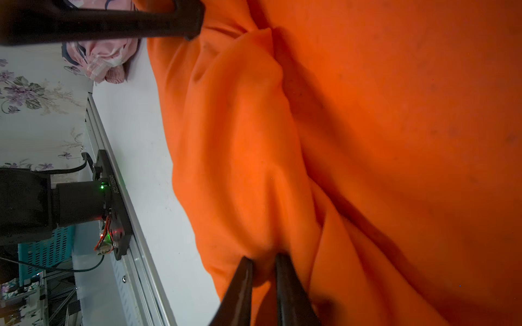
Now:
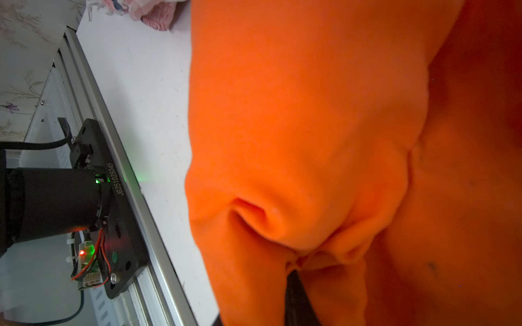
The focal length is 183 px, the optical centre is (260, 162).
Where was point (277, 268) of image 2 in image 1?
moved
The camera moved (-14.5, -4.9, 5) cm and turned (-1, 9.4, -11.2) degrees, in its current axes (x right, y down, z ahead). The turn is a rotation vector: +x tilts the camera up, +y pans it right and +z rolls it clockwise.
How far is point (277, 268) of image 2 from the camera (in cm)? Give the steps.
Same point in image 1: it moved, so can't triangulate
Estimated depth ~ 6.7 cm
